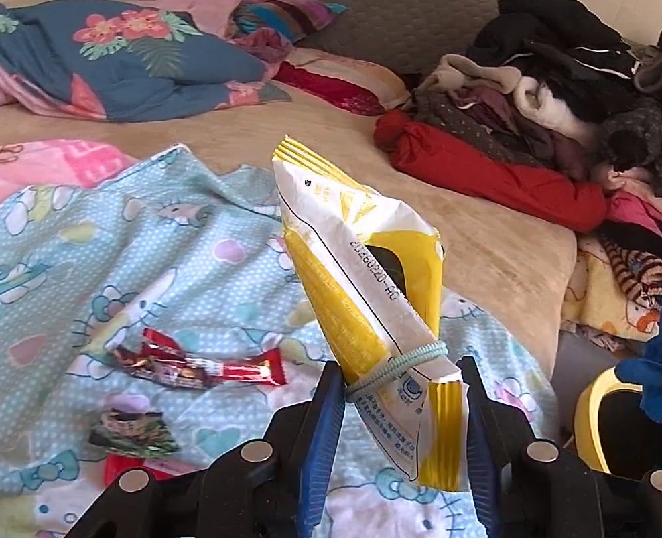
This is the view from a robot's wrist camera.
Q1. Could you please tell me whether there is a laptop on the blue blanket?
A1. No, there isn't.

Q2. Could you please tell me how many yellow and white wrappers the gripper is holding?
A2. The gripper is holding one yellow and white wrapper.

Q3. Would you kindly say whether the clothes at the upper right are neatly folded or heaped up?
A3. The clothes are heaped up in an untidy pile.

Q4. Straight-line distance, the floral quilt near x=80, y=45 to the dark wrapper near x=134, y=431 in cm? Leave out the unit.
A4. 80.7

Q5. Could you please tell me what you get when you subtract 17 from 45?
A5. It is 28.

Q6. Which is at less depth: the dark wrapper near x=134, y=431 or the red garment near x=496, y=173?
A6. dark wrapper

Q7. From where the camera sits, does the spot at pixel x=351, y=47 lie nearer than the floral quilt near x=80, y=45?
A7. no

